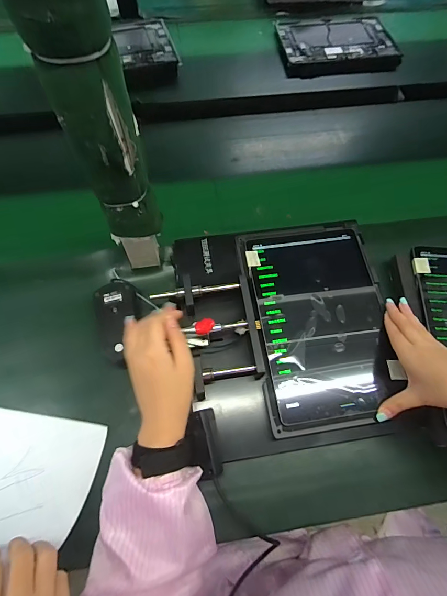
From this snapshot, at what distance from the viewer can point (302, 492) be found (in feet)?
1.329

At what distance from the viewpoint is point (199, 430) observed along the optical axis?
1.203 feet

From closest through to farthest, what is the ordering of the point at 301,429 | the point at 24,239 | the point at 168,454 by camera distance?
the point at 168,454 < the point at 301,429 < the point at 24,239

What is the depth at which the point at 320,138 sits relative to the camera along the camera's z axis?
25.69 inches

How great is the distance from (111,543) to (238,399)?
19.5cm

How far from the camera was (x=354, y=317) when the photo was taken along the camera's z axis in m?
0.451

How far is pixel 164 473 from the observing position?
0.331 metres

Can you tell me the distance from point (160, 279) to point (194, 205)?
0.171 meters

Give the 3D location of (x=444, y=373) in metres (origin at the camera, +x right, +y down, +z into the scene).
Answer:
(0.234, 0.080, 0.358)

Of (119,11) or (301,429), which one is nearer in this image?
(301,429)

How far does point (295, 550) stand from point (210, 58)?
966 millimetres

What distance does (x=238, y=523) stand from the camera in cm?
39.0

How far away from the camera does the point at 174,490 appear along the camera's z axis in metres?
0.312

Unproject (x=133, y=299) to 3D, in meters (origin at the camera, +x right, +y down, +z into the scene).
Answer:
(-0.123, 0.002, 0.461)

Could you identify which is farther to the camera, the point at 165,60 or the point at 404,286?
the point at 165,60

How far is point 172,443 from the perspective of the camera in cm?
34.2

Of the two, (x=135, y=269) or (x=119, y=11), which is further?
(x=119, y=11)

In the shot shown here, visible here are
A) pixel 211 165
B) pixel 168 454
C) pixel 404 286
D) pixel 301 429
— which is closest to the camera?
pixel 168 454

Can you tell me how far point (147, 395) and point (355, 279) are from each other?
1.050 ft

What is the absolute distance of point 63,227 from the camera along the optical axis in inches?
31.86

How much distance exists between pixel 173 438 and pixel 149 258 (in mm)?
245

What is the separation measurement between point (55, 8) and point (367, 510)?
568 millimetres

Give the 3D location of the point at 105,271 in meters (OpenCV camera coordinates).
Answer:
(-0.173, -0.040, 0.494)
